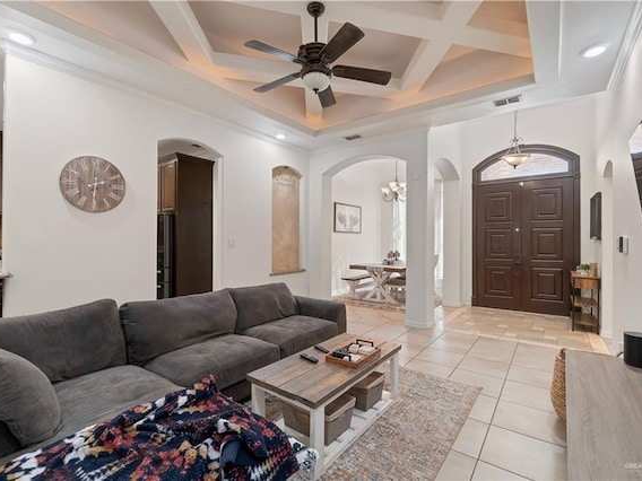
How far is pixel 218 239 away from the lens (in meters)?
4.38

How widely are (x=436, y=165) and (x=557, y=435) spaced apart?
4.27 metres

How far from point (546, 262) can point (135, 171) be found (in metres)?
6.25

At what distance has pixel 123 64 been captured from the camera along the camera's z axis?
2974mm

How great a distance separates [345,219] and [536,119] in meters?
4.27

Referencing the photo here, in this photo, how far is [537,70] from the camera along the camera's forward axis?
9.61 ft

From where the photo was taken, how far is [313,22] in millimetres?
2694

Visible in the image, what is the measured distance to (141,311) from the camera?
2390 mm

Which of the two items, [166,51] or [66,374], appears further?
[166,51]

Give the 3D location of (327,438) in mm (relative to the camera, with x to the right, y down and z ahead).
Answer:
(40, 1195, 1909)

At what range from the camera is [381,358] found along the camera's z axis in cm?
223

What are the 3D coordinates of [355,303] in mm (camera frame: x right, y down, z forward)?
(712, 1280, 6450)

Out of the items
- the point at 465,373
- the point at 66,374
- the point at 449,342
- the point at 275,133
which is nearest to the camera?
the point at 66,374

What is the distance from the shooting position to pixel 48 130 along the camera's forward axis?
2903mm

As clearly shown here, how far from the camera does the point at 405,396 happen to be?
2.59 metres

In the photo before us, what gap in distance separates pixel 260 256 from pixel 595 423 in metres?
4.17

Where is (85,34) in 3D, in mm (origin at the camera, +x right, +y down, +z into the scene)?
(-1929, -1691, 2647)

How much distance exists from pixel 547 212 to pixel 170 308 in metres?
5.84

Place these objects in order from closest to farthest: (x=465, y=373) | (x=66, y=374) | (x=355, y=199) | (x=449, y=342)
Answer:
(x=66, y=374) < (x=465, y=373) < (x=449, y=342) < (x=355, y=199)

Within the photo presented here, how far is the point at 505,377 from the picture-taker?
116 inches

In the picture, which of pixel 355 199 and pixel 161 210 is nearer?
pixel 161 210

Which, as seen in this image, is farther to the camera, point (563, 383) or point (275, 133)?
point (275, 133)

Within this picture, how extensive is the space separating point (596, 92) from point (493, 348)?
3.05m
